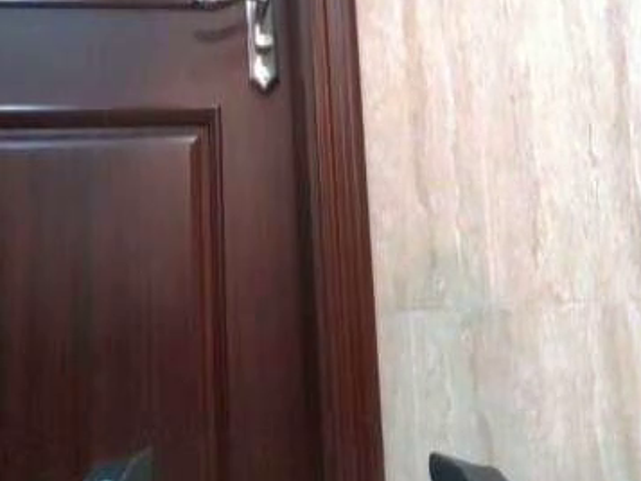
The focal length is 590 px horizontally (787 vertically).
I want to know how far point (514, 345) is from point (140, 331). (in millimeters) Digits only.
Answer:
530
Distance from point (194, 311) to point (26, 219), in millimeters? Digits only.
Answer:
267
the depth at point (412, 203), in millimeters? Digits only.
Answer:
845
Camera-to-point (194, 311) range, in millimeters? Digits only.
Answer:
853
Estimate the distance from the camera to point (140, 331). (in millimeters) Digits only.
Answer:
833
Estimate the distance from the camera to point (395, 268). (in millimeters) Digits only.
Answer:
823
